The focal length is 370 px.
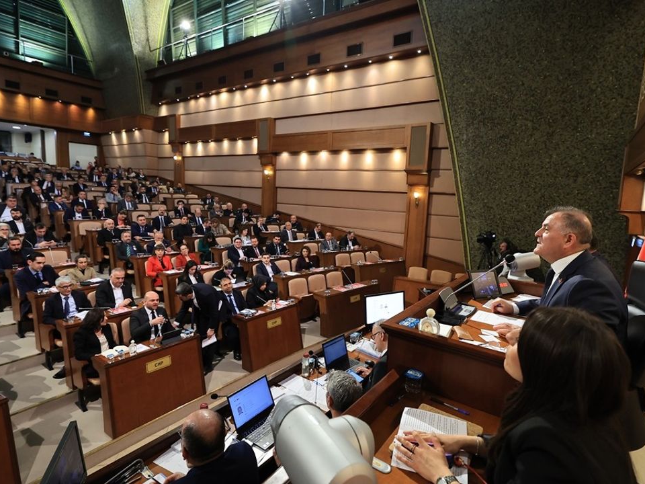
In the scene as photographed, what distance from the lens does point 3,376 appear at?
4009 millimetres

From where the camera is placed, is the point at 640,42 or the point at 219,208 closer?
the point at 640,42

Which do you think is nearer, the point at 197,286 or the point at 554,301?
the point at 554,301

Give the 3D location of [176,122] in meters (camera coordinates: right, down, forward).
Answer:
(-5.87, -4.77, 14.63)

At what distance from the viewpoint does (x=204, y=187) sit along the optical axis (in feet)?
46.6

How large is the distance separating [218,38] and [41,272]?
39.3ft

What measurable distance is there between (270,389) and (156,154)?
603 inches

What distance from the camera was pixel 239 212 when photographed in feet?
37.4

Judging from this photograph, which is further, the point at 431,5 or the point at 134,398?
the point at 431,5

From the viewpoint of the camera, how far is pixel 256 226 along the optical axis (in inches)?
396

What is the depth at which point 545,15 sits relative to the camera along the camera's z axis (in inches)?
186

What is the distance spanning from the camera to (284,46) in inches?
445

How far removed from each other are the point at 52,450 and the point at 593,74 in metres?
6.99

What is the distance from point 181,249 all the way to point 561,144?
6162 millimetres

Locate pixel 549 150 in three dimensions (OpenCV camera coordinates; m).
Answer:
(3.15, -1.27, 5.22)

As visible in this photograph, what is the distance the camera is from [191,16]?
14870 mm

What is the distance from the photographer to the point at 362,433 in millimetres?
738

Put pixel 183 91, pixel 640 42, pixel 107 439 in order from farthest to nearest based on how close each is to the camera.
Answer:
pixel 183 91 → pixel 640 42 → pixel 107 439

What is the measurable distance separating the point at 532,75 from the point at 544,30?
0.53 meters

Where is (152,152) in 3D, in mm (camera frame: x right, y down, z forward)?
(-7219, -3776, 15487)

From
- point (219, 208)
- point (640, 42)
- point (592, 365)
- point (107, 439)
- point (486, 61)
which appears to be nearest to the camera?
point (592, 365)

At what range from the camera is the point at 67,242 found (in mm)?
8216

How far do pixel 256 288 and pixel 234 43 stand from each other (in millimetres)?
10032
